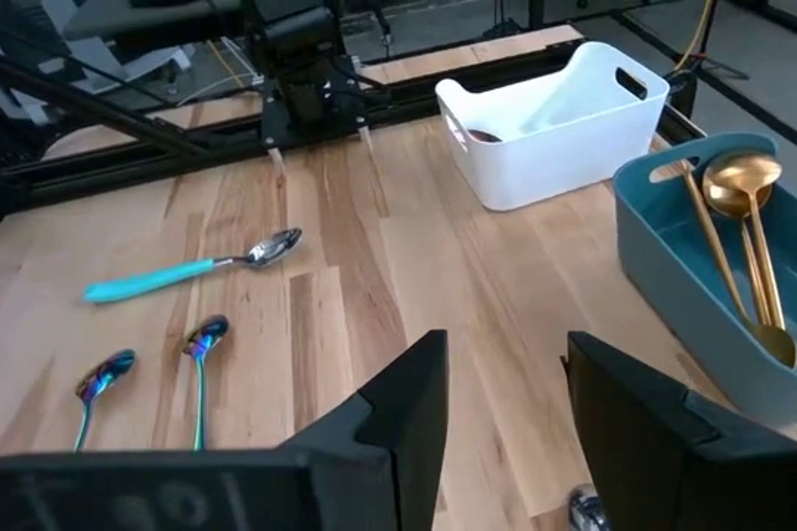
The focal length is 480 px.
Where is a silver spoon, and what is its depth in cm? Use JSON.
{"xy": [115, 289], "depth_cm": 41.7}
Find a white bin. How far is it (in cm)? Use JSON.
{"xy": [571, 124], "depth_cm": 40.9}
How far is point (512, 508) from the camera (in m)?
0.278
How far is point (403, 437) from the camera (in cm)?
6.2
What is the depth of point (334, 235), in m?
0.461
